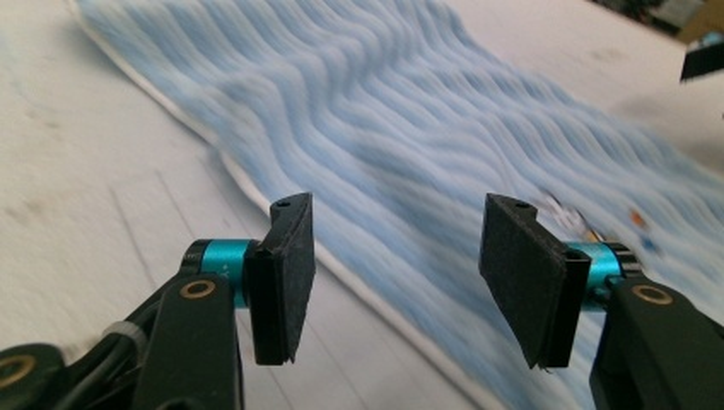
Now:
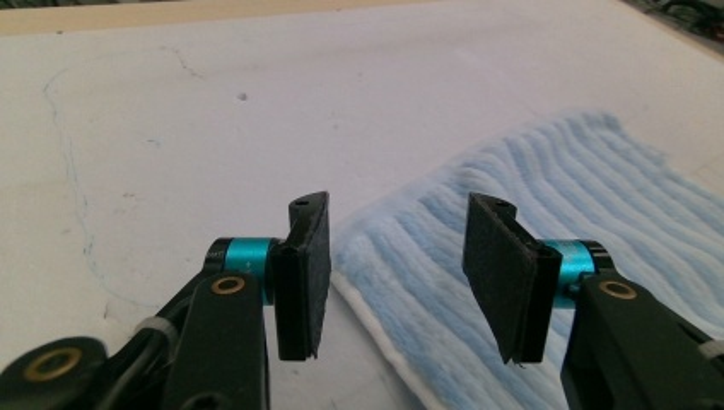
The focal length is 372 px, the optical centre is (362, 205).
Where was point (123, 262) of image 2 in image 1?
[55, 102]
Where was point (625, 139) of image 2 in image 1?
[483, 51]
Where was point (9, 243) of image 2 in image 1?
out of view
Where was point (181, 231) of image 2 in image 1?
[102, 88]
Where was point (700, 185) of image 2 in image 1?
[537, 77]
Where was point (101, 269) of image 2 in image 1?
[37, 104]
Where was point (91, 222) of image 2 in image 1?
[29, 81]
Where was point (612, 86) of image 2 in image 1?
[482, 20]
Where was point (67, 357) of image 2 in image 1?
on the gripper
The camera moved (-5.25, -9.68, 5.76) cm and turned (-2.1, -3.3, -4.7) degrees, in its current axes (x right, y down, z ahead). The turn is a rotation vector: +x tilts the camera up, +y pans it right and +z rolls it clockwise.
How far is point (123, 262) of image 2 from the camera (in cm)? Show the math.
Match in image 1: (55, 102)
Lens distortion: small
Corrected for the turn = (55, 102) rotated by (2.1, 3.3, 4.7) degrees = (96, 69)
Disparity in y = 69 - 262 = -193 px
Pixels from centre = 69 - 205 = -136 px
Depth = (focal length * move down - pixels from centre * move ahead) / disparity = (372 * (-9.68) - (-136) * 5.76) / (-193) = (-3600.96 - (-783.36)) / (-193) = -2817.6 / (-193) = 14.6 cm
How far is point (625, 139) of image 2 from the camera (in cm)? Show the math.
Match in image 1: (483, 51)
Lens distortion: small
Corrected for the turn = (483, 51) rotated by (2.1, 3.3, 4.7) degrees = (523, 43)
Disparity in x = 523 - 625 = -102 px
Pixels from centre = 523 - 362 = 161 px
Depth = (focal length * move right - pixels from centre * move ahead) / disparity = (372 * (-5.25) - 161 * 5.76) / (-102) = (-1953 - 927.36) / (-102) = -2880.36 / (-102) = 28.2 cm
